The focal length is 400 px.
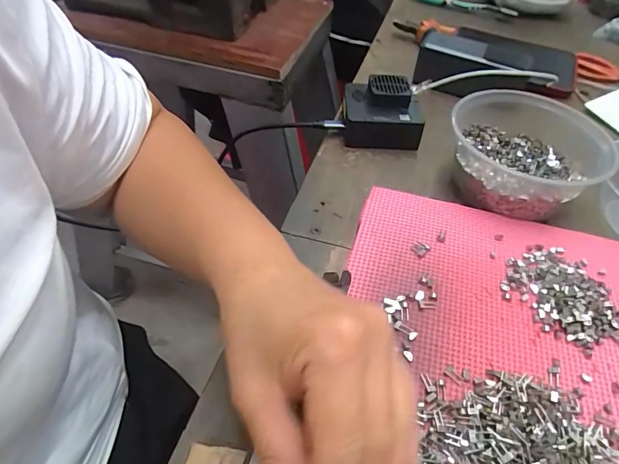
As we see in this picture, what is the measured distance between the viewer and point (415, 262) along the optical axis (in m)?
0.291

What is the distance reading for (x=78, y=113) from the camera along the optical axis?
244 mm

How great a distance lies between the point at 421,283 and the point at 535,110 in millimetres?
230

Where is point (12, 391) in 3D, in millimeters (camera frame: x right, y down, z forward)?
(-143, 78, 212)

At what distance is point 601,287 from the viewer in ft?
0.903

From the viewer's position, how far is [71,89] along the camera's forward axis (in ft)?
0.785

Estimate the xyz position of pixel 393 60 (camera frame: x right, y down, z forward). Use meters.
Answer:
(0.124, -0.250, 0.579)

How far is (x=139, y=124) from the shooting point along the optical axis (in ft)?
0.965

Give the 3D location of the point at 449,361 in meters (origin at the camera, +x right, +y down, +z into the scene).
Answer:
(0.086, 0.080, 0.242)

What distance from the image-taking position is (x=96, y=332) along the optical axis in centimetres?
31.5

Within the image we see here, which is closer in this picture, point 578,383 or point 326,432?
point 326,432

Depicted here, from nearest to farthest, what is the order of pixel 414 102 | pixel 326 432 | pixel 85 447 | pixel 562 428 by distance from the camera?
pixel 326 432 < pixel 562 428 < pixel 85 447 < pixel 414 102

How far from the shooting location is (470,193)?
33.8 cm

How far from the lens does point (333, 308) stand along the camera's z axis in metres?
0.169

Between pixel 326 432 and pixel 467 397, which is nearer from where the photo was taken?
pixel 326 432

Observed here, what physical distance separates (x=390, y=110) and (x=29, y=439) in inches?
14.25

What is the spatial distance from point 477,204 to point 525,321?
0.380 feet

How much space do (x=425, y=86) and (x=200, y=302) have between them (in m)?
0.804

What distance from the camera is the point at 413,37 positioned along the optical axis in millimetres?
578

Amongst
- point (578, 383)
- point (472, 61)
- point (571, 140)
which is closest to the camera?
point (578, 383)

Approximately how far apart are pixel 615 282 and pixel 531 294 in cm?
7.2

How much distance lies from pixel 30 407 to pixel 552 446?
0.886 feet

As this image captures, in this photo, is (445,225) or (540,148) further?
(540,148)
